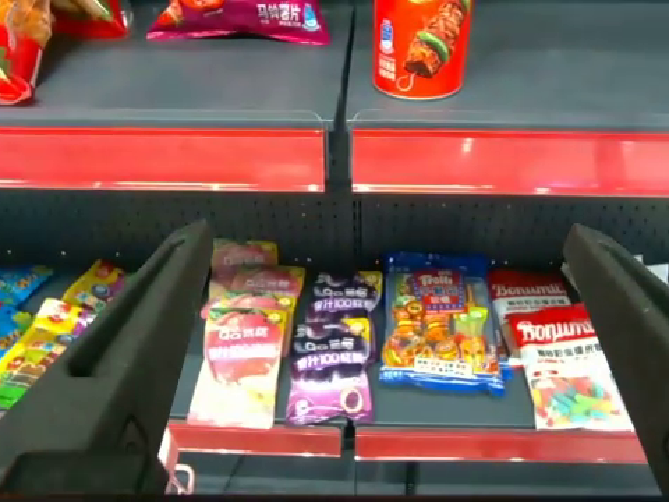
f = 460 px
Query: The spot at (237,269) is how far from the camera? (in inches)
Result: 29.5 in
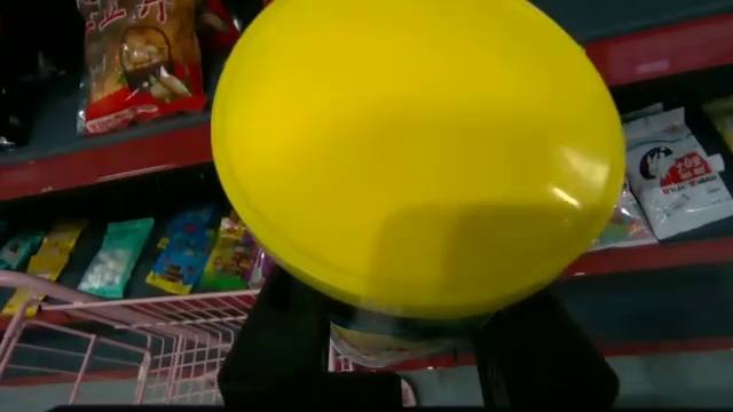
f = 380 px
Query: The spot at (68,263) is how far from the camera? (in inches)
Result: 36.3 in
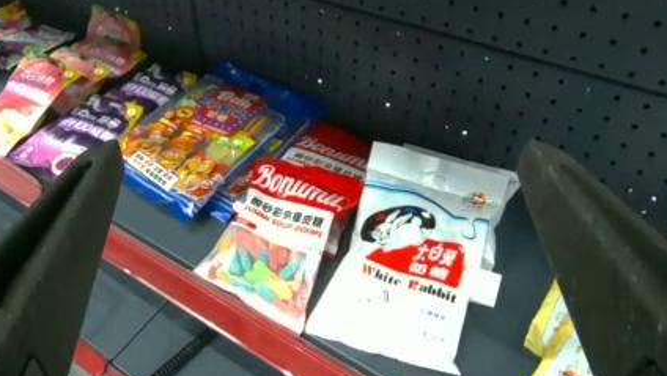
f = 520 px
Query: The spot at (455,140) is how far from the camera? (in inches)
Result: 24.9 in
